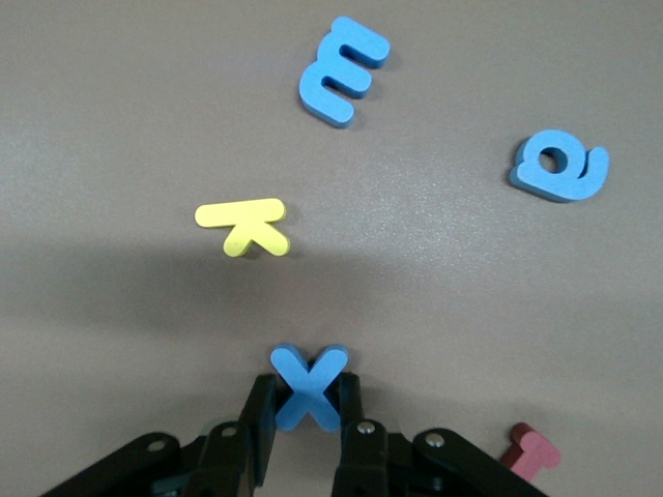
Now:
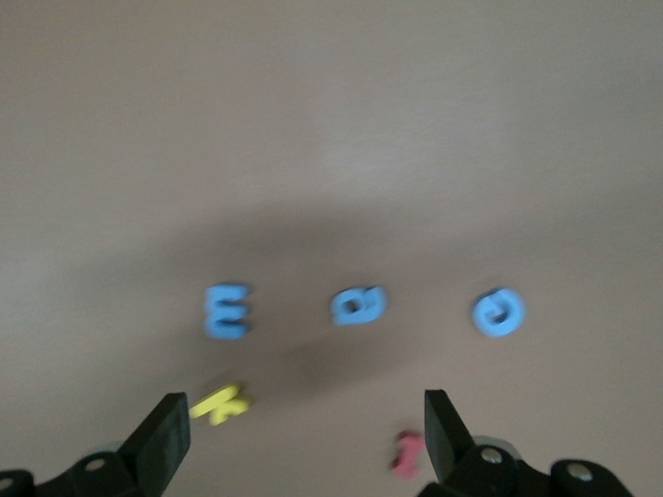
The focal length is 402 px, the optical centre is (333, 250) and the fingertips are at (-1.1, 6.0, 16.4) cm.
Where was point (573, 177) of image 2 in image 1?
out of view
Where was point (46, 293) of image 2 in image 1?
out of view
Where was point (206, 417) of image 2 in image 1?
[221, 235]
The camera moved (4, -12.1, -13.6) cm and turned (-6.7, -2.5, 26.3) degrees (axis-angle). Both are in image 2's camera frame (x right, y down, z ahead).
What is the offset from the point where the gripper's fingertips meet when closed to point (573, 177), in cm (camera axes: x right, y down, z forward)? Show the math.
In image 1: out of view, so can't triangulate
Depth by eye ≈ 27.1 cm
Right of the camera = (x - centre x) * depth / focal length = (573 - 333) * 27.1 / 402 = 16.2 cm
Down from the camera = (y - centre y) * depth / focal length = (177 - 250) * 27.1 / 402 = -4.9 cm
Offset = (right, down, depth) - fingertips = (16.2, -4.9, 27.1) - (-1.1, 6.0, 16.4) = (17.3, -10.9, 10.7) cm
If I closed now, would that point be between the fingertips? no
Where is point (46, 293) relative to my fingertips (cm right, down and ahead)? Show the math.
In image 1: out of view, so can't triangulate
Depth by eye ≈ 27.9 cm
Right of the camera ≈ -20.2 cm
Down from the camera ≈ 3.1 cm
Offset = (right, down, depth) - fingertips = (-20.2, 3.1, 27.9) - (-1.1, 6.0, 16.4) = (-19.1, -2.9, 11.5) cm
If I closed now, would that point be between the fingertips? no
